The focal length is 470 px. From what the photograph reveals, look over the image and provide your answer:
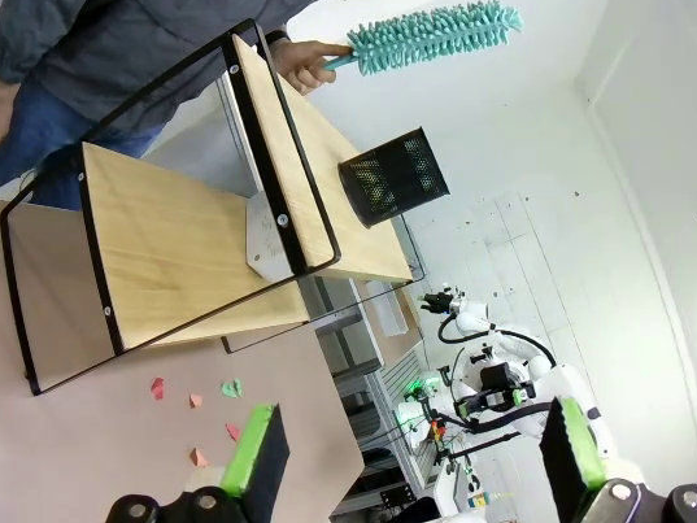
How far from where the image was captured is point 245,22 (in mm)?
347

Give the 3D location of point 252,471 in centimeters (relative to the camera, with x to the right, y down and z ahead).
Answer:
(-2.4, 5.2, 10.7)

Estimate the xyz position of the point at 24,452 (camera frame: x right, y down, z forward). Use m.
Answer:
(-0.320, 0.180, 0.356)

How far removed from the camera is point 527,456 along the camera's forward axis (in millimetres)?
3296

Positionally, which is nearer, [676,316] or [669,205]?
[669,205]

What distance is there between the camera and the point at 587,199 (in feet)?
10.931

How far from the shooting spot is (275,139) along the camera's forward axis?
0.333 meters

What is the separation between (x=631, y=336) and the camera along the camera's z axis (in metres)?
3.193

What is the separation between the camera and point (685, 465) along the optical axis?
9.751ft

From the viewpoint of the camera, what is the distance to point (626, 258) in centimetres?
322.2

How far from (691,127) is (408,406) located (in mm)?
2049

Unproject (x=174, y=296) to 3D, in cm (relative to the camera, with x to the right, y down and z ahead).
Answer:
(-17.3, 3.4, 44.6)

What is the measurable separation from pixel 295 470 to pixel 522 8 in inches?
88.60

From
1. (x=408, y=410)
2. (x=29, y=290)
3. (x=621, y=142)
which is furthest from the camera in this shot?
(x=621, y=142)

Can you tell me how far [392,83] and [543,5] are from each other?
3.128ft

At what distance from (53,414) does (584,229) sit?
365.8cm

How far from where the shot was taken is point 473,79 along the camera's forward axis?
2.766 metres

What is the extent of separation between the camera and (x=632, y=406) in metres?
3.166

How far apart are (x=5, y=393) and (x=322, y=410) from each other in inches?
29.55

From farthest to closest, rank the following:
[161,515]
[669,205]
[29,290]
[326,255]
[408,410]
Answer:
[669,205]
[408,410]
[29,290]
[326,255]
[161,515]

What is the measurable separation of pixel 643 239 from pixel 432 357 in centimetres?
189.8

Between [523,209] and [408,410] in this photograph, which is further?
[523,209]

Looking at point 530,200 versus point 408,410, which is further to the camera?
point 530,200
